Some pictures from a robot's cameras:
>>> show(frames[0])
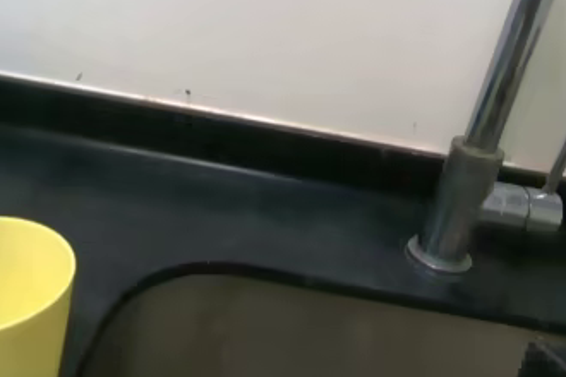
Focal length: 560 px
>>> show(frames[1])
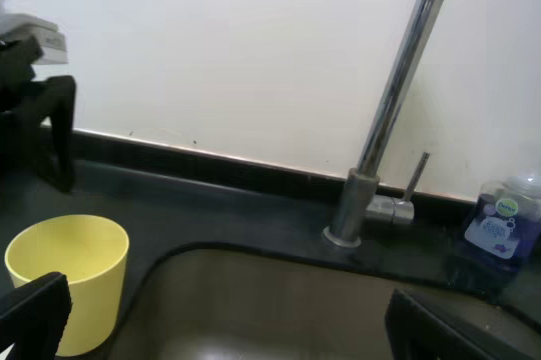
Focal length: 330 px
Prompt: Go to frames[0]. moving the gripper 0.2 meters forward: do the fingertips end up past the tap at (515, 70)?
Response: No

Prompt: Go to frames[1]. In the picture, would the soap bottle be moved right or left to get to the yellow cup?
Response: Left

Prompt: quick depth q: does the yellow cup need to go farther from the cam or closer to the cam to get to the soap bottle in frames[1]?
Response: Farther

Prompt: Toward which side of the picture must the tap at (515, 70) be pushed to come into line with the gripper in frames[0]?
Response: Left

